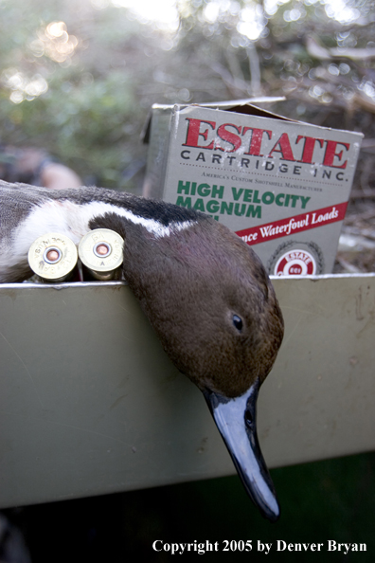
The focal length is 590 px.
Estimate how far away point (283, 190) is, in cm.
32.5
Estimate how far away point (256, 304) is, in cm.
24.4
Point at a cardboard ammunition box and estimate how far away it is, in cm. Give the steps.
Pixel: (256, 178)
Edges: (148, 127), (343, 218)
Size in pixels = √((343 - 148)² + (218 - 127)²) = 215 px
Real size ≈ 11.8 cm
Depth = focal length · real size / size in pixels = 590 · 11.8 / 215 = 32.4 cm
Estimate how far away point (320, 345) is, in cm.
29.7
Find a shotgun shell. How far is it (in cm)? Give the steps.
Pixel: (101, 253)
Edges: (98, 228), (105, 279)
Size in pixels = √((105 - 98)² + (279 - 228)²) = 51 px
Real size ≈ 2.3 cm
Depth = focal length · real size / size in pixels = 590 · 2.3 / 51 = 26.6 cm
